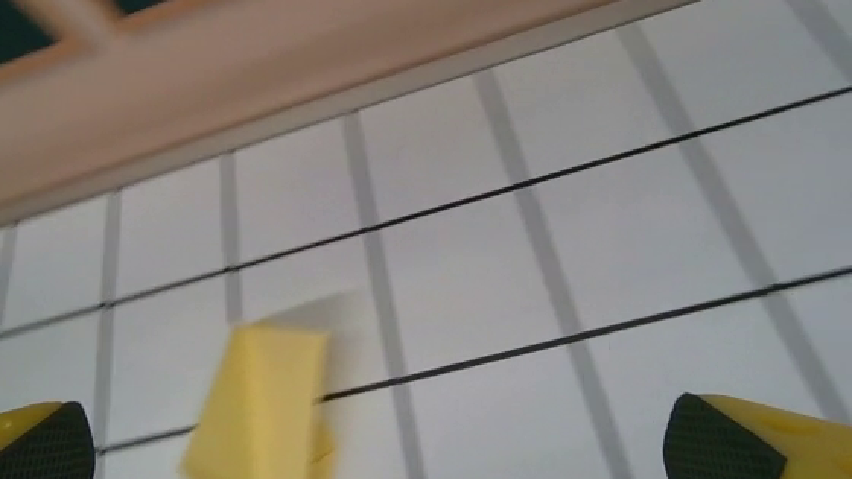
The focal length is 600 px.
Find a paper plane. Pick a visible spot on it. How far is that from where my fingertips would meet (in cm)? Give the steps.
Where the fingertips would meet: pixel (377, 431), depth ≈ 9.3 cm
Paper plane: pixel (257, 447), depth ≈ 33.4 cm
Ahead = object depth − fingertip depth = 33.4 − 9.3 = 24.1 cm
Right of the fingertips ≈ -6.2 cm
Down from the fingertips ≈ 9.8 cm
Straight-line distance = √(ahead² + right² + down²) = √(24.1² + (-6.2)² + 9.8²) = 26.7 cm
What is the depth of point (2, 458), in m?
0.073
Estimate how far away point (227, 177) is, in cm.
44.8
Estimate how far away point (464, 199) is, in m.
0.384
